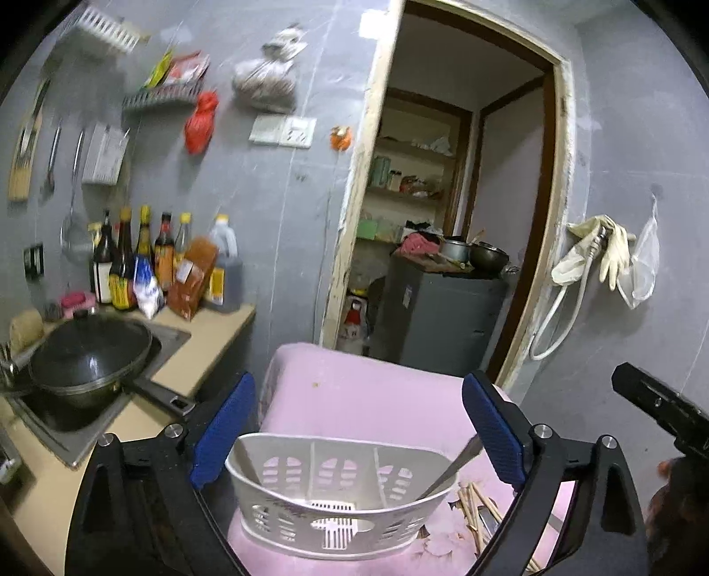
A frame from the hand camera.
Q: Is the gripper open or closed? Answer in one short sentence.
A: The gripper is open.
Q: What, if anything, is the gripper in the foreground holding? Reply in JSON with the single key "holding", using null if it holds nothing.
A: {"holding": null}
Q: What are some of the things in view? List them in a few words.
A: White basket, pan with lid, bottles, gloves, doorway
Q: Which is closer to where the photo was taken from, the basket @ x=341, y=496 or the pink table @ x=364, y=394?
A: the basket
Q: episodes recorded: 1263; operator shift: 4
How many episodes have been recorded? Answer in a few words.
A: 1263 episodes
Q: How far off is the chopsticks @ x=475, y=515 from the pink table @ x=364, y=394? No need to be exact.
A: around 0.28 meters
